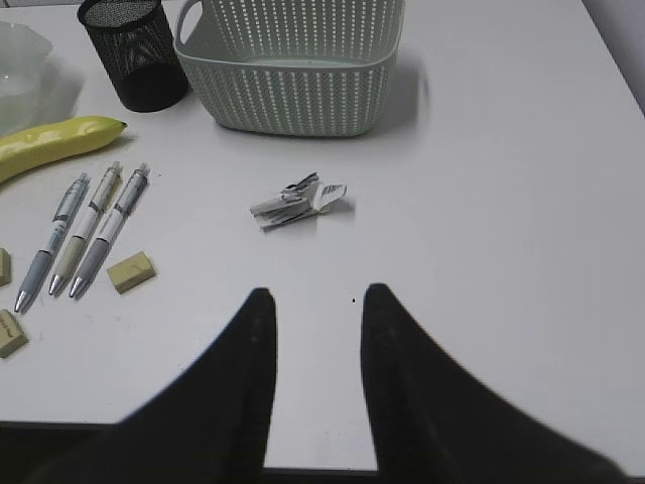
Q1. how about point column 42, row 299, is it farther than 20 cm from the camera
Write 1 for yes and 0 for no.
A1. 1

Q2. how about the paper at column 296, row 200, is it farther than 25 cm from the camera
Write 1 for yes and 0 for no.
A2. 1

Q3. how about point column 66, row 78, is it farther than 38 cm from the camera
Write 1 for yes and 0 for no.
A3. 1

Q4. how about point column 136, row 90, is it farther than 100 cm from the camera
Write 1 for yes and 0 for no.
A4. 0

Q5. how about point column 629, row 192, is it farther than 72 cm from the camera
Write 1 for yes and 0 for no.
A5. 0

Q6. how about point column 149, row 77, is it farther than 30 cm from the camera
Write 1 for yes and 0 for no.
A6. 1

